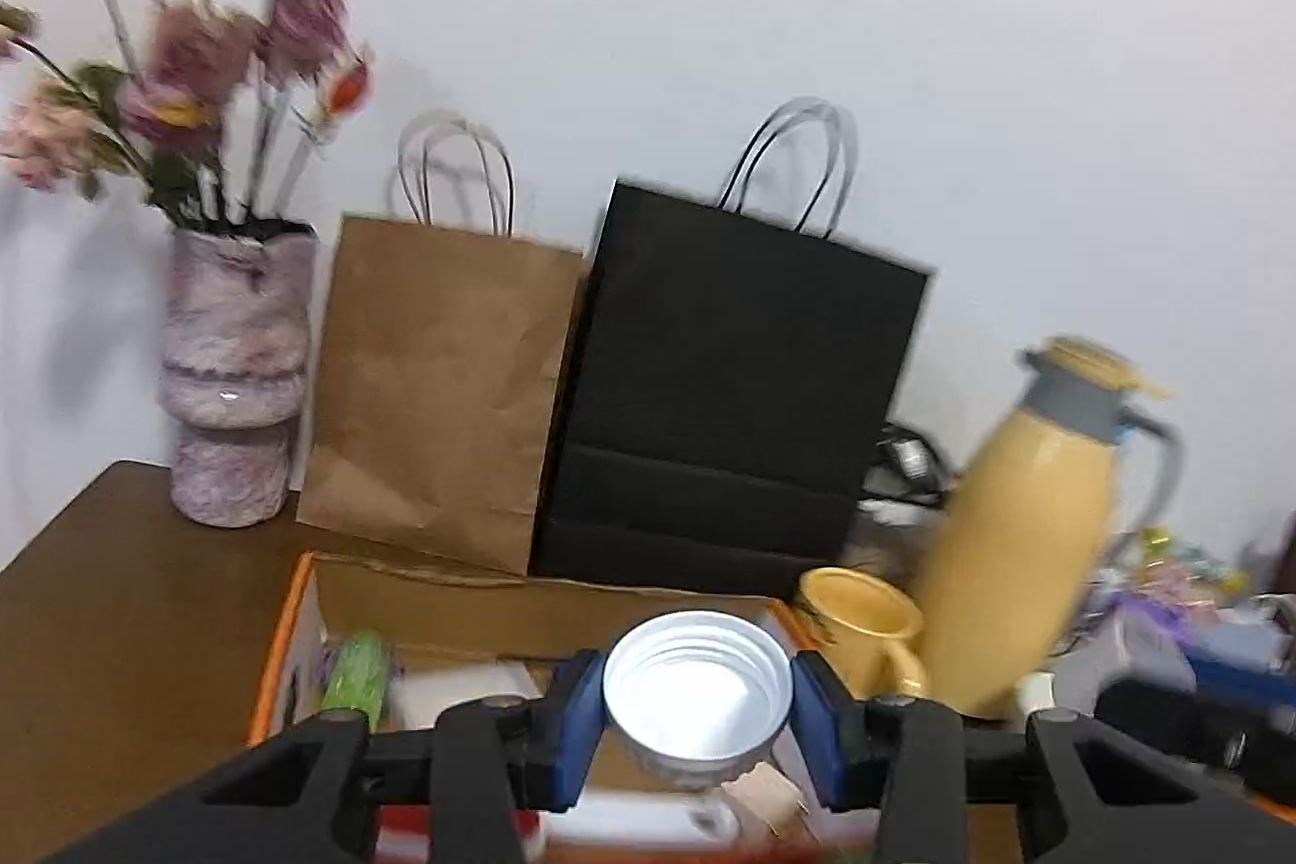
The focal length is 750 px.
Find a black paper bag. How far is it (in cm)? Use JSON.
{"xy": [741, 349], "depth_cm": 55.3}
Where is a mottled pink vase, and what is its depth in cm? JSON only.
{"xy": [236, 335], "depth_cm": 45.6}
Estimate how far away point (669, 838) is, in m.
0.36
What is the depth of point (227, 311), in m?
0.45
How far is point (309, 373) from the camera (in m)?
0.57
